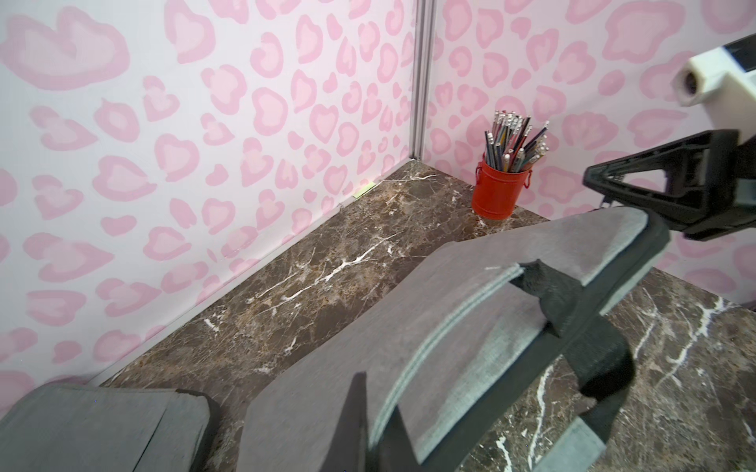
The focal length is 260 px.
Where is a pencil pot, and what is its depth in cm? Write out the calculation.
Pixel: (497, 190)
Endpoints: (494, 219), (503, 171)
Apparent size = sqrt((503 - 494)**2 + (219 - 171)**2) = 49 px
Physical size ~ 10.6 cm
Distance = focal length * physical size / apparent size = 260 * 10.6 / 49 = 56.2 cm
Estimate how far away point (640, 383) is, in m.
0.369
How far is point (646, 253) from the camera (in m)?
0.134
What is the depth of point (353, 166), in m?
0.661
